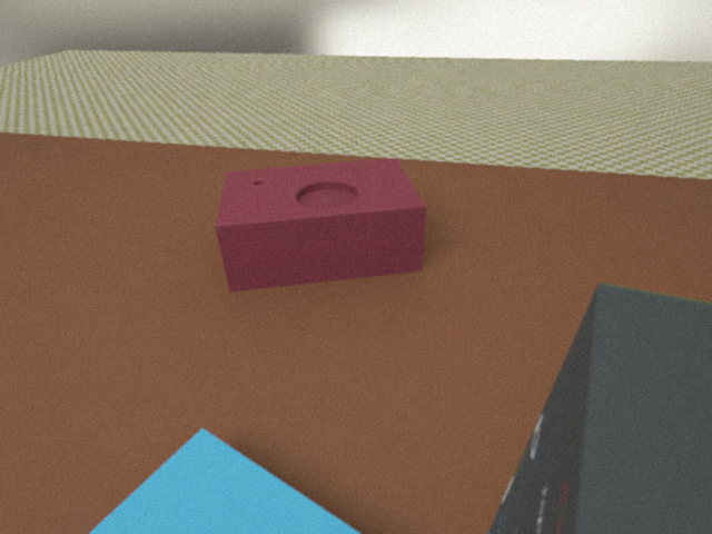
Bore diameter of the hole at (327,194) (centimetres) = 4 cm
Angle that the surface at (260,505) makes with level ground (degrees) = 0°
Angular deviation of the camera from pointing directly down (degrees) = 56°
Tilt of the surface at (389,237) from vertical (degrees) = 0°
